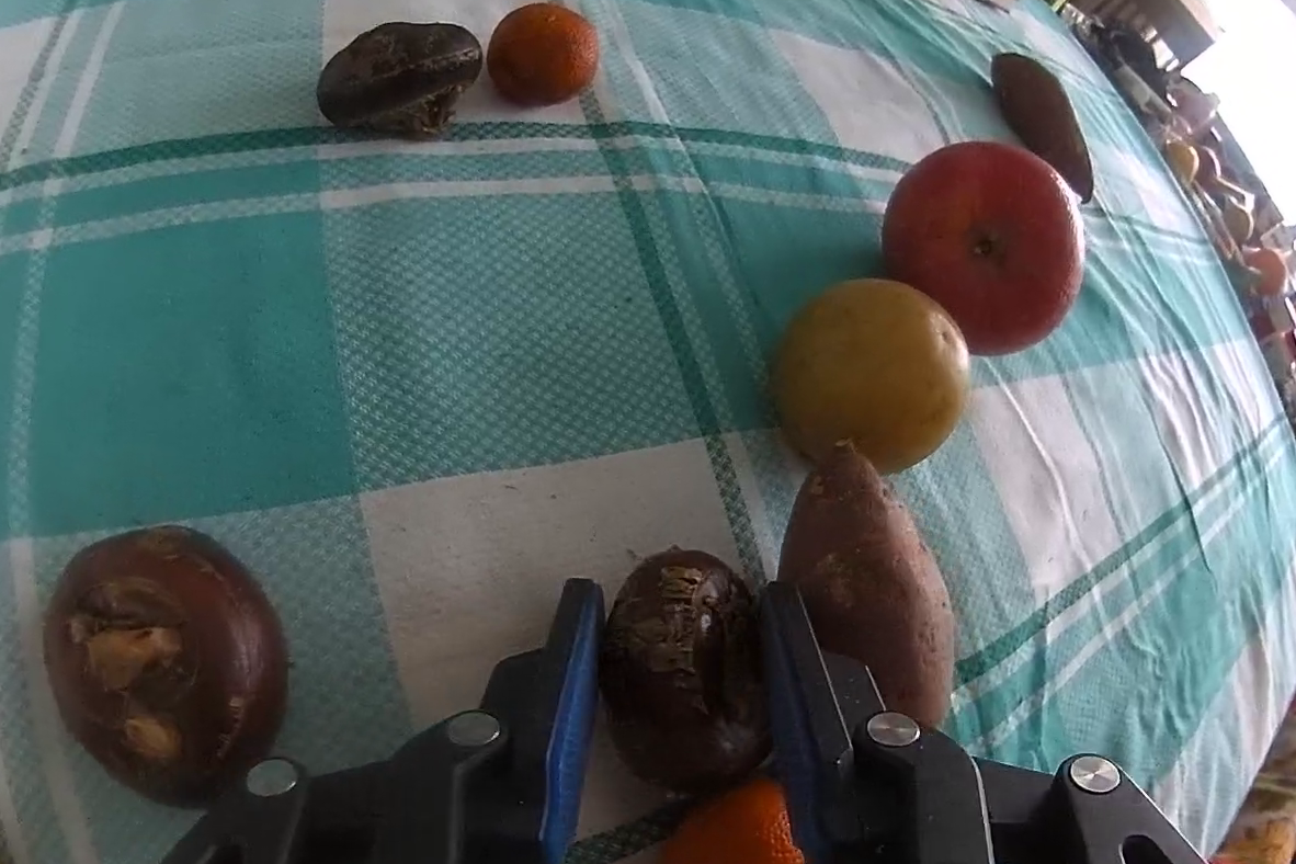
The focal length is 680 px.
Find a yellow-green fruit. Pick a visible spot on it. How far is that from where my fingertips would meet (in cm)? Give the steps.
Where the fingertips would meet: pixel (674, 602), depth ≈ 13.1 cm
Yellow-green fruit: pixel (871, 370), depth ≈ 14.2 cm
Forward = object depth - fingertip depth = 14.2 - 13.1 = 1.1 cm
Right of the fingertips ≈ 4.2 cm
Down from the fingertips ≈ -4.7 cm
Distance = √(forward² + right² + down²) = √(1.1² + 4.2² + (-4.7)²) = 6.4 cm
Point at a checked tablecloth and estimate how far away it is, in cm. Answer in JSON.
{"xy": [245, 314], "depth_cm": 12.1}
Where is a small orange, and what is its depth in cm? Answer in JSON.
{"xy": [740, 863], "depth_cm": 9.8}
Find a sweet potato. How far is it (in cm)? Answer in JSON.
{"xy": [865, 578], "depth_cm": 12.1}
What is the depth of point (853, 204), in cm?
21.9
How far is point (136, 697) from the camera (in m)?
0.069
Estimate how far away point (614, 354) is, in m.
0.156
